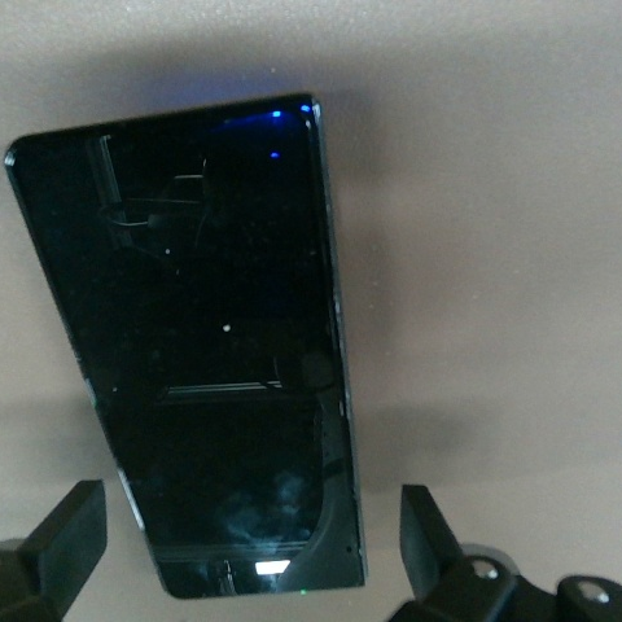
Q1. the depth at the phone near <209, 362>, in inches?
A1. 5.0

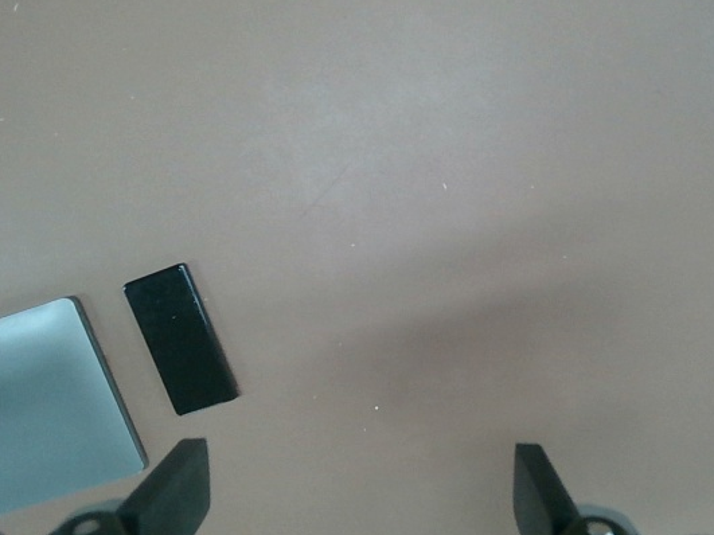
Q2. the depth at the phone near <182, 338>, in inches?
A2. 22.2

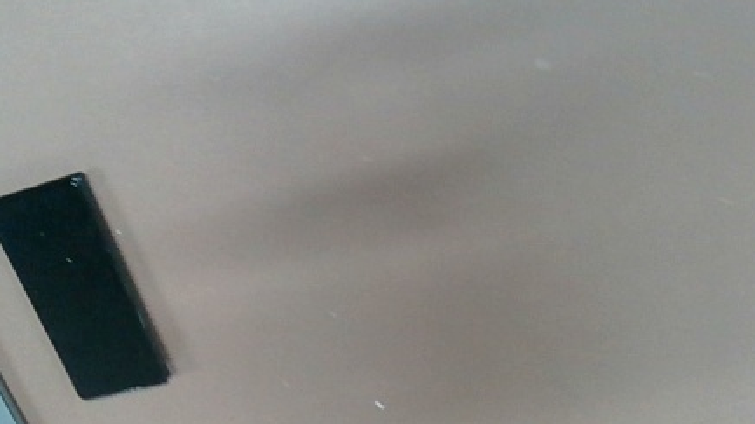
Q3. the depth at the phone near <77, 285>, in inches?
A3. 18.2

